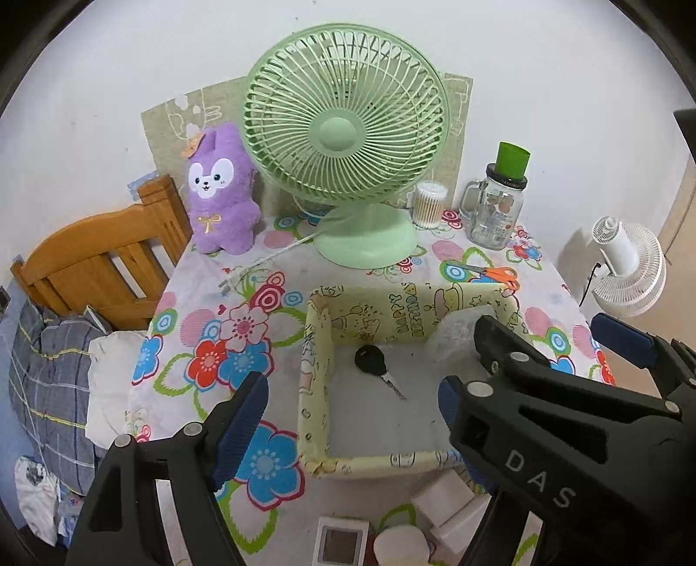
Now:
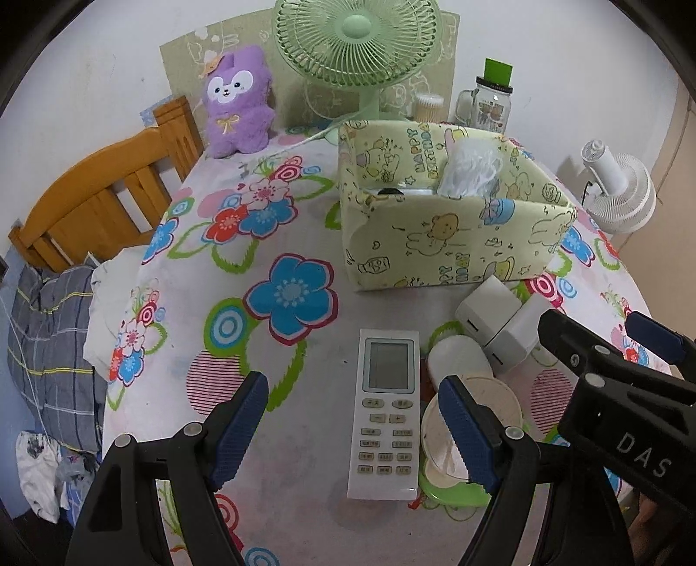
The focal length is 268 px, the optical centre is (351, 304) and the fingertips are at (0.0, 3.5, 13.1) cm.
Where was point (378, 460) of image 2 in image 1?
out of view
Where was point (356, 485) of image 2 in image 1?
out of view
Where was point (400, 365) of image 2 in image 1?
[349, 549]
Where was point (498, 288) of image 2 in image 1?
[453, 482]
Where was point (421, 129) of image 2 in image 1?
[406, 293]
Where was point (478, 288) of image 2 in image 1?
[434, 482]
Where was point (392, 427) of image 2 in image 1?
out of view
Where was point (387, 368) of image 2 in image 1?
[337, 551]
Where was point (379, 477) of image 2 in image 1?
out of view
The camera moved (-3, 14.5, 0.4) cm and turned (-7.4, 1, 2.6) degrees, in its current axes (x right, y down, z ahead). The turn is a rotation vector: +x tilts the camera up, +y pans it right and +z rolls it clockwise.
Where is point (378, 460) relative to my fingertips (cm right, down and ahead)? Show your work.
Same point in image 1: out of view, so can't triangulate
Depth by eye ≈ 14.6 cm
Right of the camera ≈ 1.7 cm
Down from the camera ≈ 9.7 cm
From the fingertips = (right, down, depth) − fingertips = (1.7, 9.7, 14.6) − (0.0, 3.5, 13.1) = (1.7, 6.2, 1.5) cm
Between the fingers? no
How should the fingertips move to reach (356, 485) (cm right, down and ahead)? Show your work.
Same point in image 1: out of view, so can't triangulate
Depth by eye ≈ 13.8 cm
Right of the camera ≈ 0.3 cm
Down from the camera ≈ 11.2 cm
From the fingertips = (right, down, depth) − fingertips = (0.3, 11.2, 13.8) − (0.0, 3.5, 13.1) = (0.3, 7.7, 0.7) cm
Between the fingers? no
